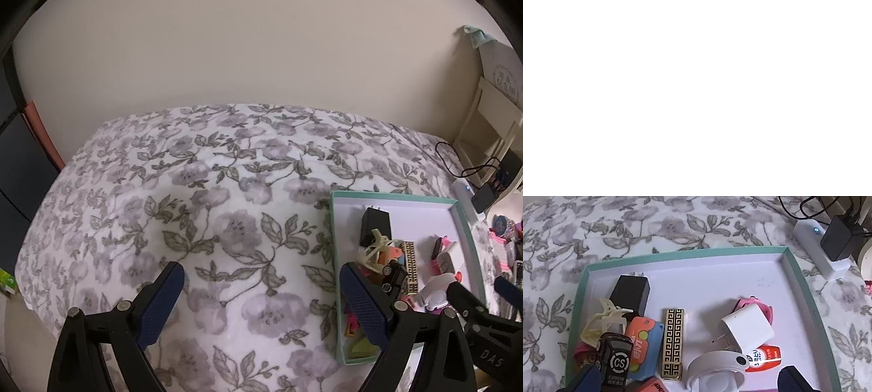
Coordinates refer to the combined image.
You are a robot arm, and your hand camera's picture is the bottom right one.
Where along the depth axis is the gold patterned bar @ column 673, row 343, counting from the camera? Approximately 0.222 m
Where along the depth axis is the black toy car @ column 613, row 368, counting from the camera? Approximately 0.173 m
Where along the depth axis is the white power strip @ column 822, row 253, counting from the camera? Approximately 0.274 m
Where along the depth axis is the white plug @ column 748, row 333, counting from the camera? Approximately 0.193 m
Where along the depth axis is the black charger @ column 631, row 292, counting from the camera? Approximately 0.245 m
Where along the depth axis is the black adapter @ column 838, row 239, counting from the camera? Approximately 0.237 m
